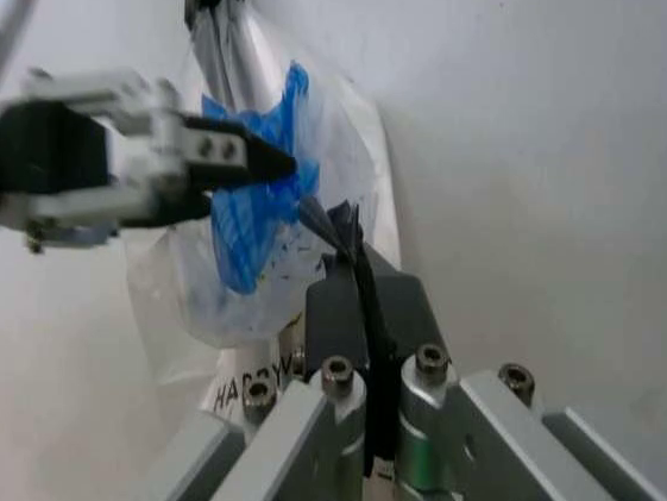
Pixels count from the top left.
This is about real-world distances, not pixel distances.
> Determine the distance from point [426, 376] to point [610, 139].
35.3 centimeters.
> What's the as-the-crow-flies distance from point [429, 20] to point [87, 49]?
34.1 centimeters.
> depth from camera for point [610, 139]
34.9 centimeters.
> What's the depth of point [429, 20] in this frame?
35.9 centimeters.
